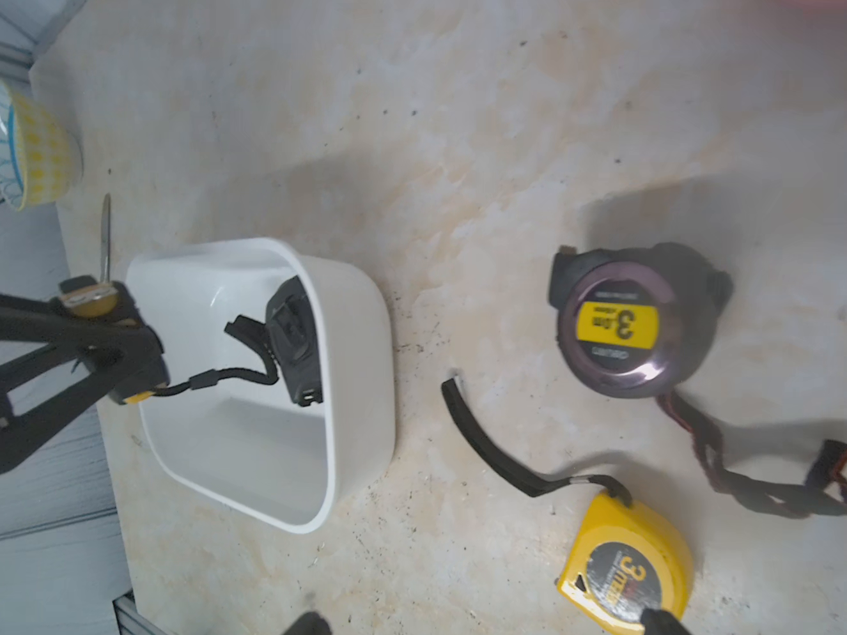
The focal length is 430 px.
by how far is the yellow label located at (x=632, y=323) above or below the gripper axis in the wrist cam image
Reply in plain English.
Measured in the wrist cam image, the yellow label located at (x=632, y=323)'s vertical distance from the end effector's aim line is 3.0 cm up.
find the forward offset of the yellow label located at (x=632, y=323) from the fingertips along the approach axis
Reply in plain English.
Measured along the approach axis, the fingertips are short of the yellow label located at (x=632, y=323) by 9.6 cm.
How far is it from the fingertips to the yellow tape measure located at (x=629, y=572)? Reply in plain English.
The straight-line distance between the gripper tips and the yellow tape measure located at (x=629, y=572) is 12.6 cm.
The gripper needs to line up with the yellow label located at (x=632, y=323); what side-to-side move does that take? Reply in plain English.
Taken left-right from the claw, the yellow label located at (x=632, y=323) is located 5.5 cm to the right.
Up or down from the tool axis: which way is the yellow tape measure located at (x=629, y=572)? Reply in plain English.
In the end effector's frame, the vertical direction toward the yellow tape measure located at (x=629, y=572) is down.
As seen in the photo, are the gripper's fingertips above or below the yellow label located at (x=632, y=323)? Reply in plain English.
The gripper's fingertips appear below the yellow label located at (x=632, y=323) in the photo.
